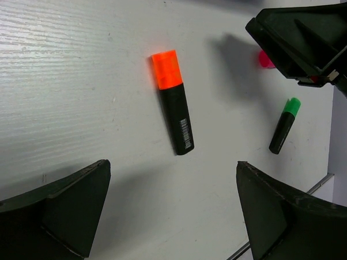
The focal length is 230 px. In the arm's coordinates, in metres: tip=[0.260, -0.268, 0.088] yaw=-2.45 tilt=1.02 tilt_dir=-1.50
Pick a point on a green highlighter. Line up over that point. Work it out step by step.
Green highlighter: at (284, 125)
Going straight down, the gripper lands at: (118, 151)
Error right in the image ≈ 0.298 m
Error up in the image ≈ 0.013 m
Image right, in the arm's axes = (cos(yaw), sin(yaw)) = (cos(-2.45), sin(-2.45)) = (-0.770, -0.638)
Image up, in the arm's axes = (-sin(yaw), cos(yaw)) = (0.638, -0.770)
Move = error right · image right + error up · image up = 0.298 · (-0.770, -0.638) + 0.013 · (0.638, -0.770) = (-0.221, -0.200) m
New position = tip + move = (0.260, -0.268) + (-0.221, -0.200) = (0.039, -0.468) m
Length of the move = √((-0.221)² + (-0.200)²) = 0.298 m
Lined up before moving (within 0.02 m)? 0.298 ≥ 0.02, so no
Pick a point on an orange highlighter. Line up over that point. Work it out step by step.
Orange highlighter: at (172, 103)
Going straight down, the gripper lands at: (118, 151)
Error right in the image ≈ 0.050 m
Error up in the image ≈ 0.043 m
Image right, in the arm's axes = (cos(yaw), sin(yaw)) = (cos(-2.45), sin(-2.45)) = (-0.770, -0.638)
Image up, in the arm's axes = (-sin(yaw), cos(yaw)) = (0.638, -0.770)
Move = error right · image right + error up · image up = 0.050 · (-0.770, -0.638) + 0.043 · (0.638, -0.770) = (-0.011, -0.065) m
New position = tip + move = (0.260, -0.268) + (-0.011, -0.065) = (0.249, -0.333) m
Length of the move = √((-0.011)² + (-0.065)²) = 0.066 m
Lined up before moving (within 0.02 m)? 0.066 ≥ 0.02, so no
